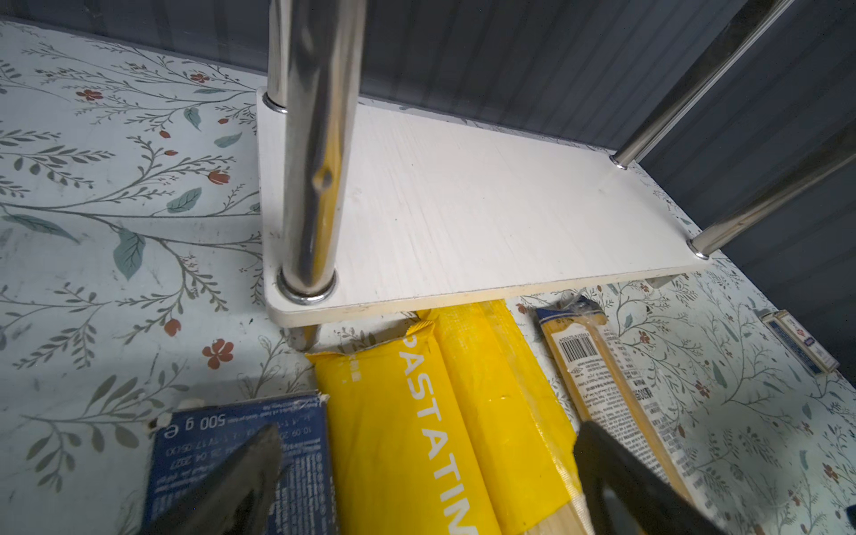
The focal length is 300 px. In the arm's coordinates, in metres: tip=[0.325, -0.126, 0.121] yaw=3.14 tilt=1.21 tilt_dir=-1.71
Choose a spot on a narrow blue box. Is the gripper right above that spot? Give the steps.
Narrow blue box: at (241, 430)
Spot straight below the gripper: (373, 478)
Gap right in the picture ~ -0.066 m
Gap up in the picture ~ 0.014 m
Picture right, in the arm's axes = (cos(yaw), sin(yaw)) = (cos(3.14), sin(3.14)) = (-1.000, 0.002)
Picture up, in the arm's axes = (-sin(yaw), cos(yaw)) = (-0.002, -1.000)
Move = gap right * picture right + gap up * picture up = -0.066 * (-1.000, 0.002) + 0.014 * (-0.002, -1.000) = (0.066, -0.014) m
New position = tip + move = (0.325, -0.126) + (0.066, -0.014) = (0.391, -0.140) m
Distance to move = sqrt(0.066**2 + (-0.014)**2) = 0.067 m
Lined up (within 0.02 m)? 0.067 >= 0.02, so no
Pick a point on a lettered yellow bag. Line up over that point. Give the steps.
Lettered yellow bag: at (393, 440)
Spot straight below the gripper: (373, 478)
Gap right in the picture ~ 0.009 m
Gap up in the picture ~ 0.017 m
Picture right, in the arm's axes = (cos(yaw), sin(yaw)) = (cos(3.14), sin(3.14)) = (-1.000, 0.002)
Picture up, in the arm's axes = (-sin(yaw), cos(yaw)) = (-0.002, -1.000)
Move = gap right * picture right + gap up * picture up = 0.009 * (-1.000, 0.002) + 0.017 * (-0.002, -1.000) = (-0.009, -0.017) m
New position = tip + move = (0.325, -0.126) + (-0.009, -0.017) = (0.316, -0.143) m
Distance to move = sqrt((-0.009)**2 + (-0.017)**2) = 0.019 m
Lined up already (within 0.02 m)? 0.019 < 0.02, so yes
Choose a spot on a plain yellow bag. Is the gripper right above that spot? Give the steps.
Plain yellow bag: at (500, 393)
Spot straight below the gripper: (373, 478)
Gap right in the picture ~ 0.082 m
Gap up in the picture ~ 0.049 m
Picture right, in the arm's axes = (cos(yaw), sin(yaw)) = (cos(3.14), sin(3.14)) = (-1.000, 0.002)
Picture up, in the arm's axes = (-sin(yaw), cos(yaw)) = (-0.002, -1.000)
Move = gap right * picture right + gap up * picture up = 0.082 * (-1.000, 0.002) + 0.049 * (-0.002, -1.000) = (-0.082, -0.049) m
New position = tip + move = (0.325, -0.126) + (-0.082, -0.049) = (0.243, -0.175) m
Distance to move = sqrt((-0.082)**2 + (-0.049)**2) = 0.096 m
Lined up (within 0.02 m)? 0.096 >= 0.02, so no
